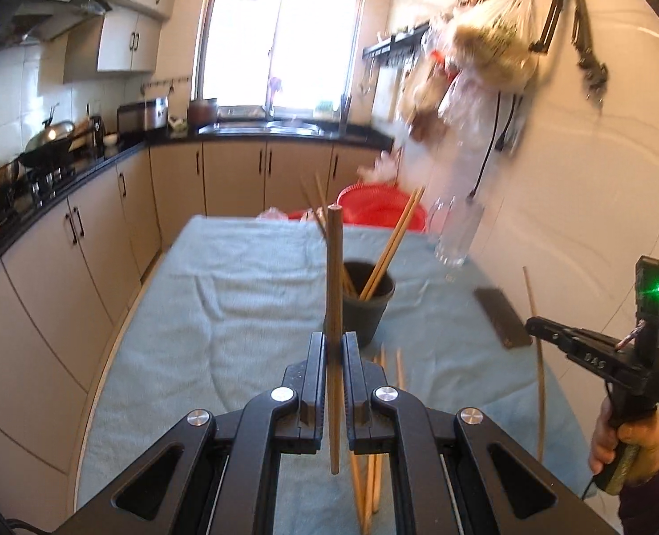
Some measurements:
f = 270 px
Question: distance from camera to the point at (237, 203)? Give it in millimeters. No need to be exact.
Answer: 1545 millimetres

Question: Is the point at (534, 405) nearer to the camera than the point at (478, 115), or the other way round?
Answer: The point at (534, 405)

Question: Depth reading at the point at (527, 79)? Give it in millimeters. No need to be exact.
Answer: 426 millimetres

